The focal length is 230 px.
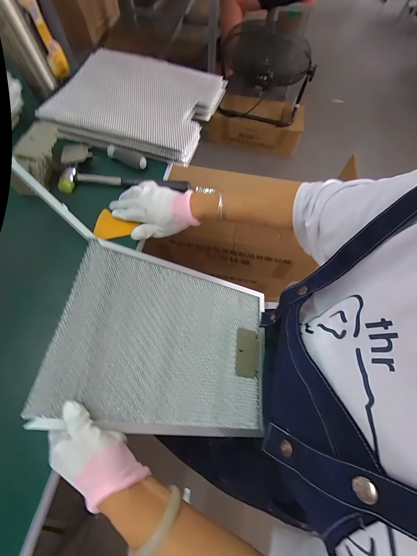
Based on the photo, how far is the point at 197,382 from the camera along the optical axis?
377mm

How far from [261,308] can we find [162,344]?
0.220 meters

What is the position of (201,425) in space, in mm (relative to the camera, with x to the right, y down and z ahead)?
(-11, 220, 348)

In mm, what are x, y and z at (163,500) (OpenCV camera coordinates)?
(-48, 236, 248)

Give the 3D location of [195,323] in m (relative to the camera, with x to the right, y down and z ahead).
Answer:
(-0.023, 0.080, 0.413)

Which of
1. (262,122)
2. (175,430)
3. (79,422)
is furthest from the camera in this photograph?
(262,122)

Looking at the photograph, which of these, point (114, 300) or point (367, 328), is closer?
point (367, 328)

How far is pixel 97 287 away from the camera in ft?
1.197

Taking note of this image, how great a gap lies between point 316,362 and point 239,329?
228 millimetres

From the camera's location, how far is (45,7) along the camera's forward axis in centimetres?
132.4

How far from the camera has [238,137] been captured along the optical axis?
1.478 metres

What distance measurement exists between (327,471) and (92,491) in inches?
8.77

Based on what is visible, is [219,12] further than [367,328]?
Yes

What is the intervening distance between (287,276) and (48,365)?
2.271 ft

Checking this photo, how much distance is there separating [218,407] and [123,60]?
77.2cm

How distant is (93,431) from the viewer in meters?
0.260

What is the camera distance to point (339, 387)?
20.3 centimetres

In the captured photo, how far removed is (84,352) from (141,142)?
1.327ft

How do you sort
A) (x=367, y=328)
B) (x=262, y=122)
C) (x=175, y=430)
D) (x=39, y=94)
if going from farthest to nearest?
(x=262, y=122)
(x=39, y=94)
(x=175, y=430)
(x=367, y=328)

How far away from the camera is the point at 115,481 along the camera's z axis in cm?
23.4

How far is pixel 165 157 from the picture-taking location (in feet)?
1.561

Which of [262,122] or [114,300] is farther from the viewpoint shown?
[262,122]

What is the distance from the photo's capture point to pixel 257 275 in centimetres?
80.8
